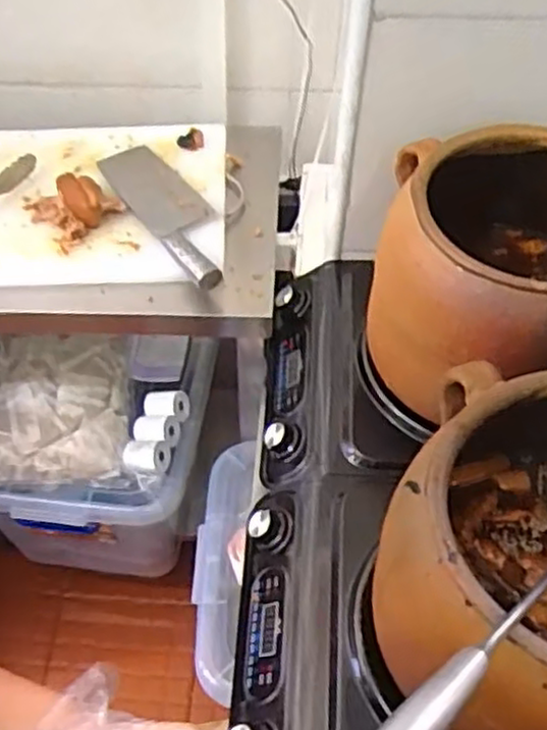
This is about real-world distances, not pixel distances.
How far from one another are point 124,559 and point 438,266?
87.4 cm

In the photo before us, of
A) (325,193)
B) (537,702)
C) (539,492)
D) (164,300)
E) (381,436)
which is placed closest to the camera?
(537,702)

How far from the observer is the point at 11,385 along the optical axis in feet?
3.77

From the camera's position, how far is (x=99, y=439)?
112.6cm

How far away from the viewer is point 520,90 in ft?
2.73

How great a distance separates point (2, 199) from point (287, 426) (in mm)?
520

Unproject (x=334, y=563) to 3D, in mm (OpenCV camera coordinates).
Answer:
(61, 200, 726)

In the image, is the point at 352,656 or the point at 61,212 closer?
the point at 352,656

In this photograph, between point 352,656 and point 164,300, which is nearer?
point 352,656

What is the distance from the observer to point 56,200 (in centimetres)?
100.5

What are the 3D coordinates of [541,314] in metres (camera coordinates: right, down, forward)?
(0.226, -0.041, 0.644)

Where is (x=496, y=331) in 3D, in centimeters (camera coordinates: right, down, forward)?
(19.5, -2.7, 66.2)

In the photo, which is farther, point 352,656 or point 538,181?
point 538,181

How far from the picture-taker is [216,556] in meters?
1.06

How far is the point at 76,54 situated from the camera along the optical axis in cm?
116.3

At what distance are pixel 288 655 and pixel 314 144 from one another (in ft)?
2.67

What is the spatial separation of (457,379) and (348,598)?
24.5 cm

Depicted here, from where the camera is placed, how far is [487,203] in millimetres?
847

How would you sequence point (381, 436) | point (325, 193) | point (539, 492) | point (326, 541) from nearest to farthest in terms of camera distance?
point (539, 492)
point (326, 541)
point (381, 436)
point (325, 193)

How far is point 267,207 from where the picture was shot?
105.5 cm

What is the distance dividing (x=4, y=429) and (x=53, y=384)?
0.333 ft

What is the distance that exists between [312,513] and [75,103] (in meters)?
0.82

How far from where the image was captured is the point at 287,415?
2.848 ft
